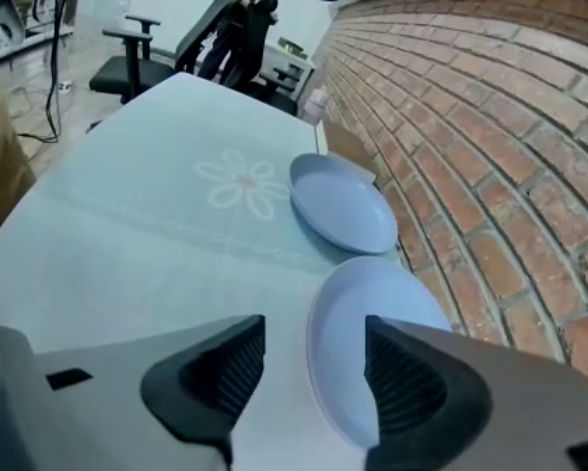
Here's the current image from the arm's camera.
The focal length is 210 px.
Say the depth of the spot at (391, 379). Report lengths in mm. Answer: 80 mm
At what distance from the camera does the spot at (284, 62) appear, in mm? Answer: 1820 mm
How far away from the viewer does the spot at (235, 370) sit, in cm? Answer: 8.9 cm
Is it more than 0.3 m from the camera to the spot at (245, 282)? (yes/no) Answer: no
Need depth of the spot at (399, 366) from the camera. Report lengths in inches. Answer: 3.0 in
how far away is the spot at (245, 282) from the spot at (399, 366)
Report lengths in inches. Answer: 8.2 in
